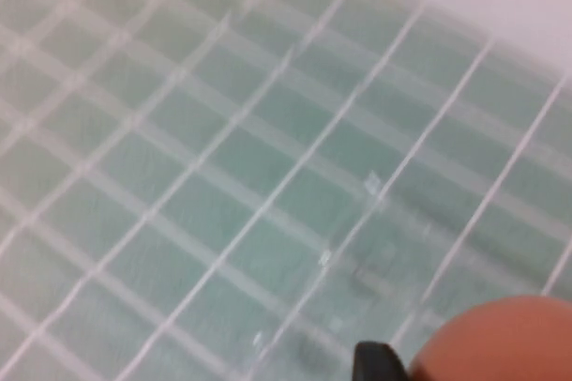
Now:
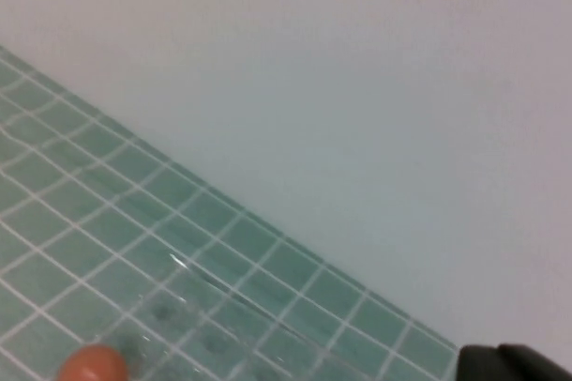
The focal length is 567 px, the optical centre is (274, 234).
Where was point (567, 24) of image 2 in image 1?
out of view
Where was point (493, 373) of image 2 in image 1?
on the gripper
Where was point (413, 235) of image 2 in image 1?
out of view
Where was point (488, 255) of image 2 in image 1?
out of view
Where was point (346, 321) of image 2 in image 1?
out of view
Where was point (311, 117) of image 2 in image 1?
out of view
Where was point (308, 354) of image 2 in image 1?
out of view
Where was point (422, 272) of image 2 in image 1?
out of view
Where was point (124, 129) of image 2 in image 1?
out of view
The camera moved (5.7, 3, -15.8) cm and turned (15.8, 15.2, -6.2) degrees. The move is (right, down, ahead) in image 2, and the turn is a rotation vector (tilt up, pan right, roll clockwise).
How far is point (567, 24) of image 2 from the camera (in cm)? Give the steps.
Same point in image 1: out of view, so can't triangulate
Depth ≈ 31.4 cm
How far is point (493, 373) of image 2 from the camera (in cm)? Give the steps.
Same point in image 1: it moves with the camera, so can't triangulate
Depth ≈ 10.0 cm
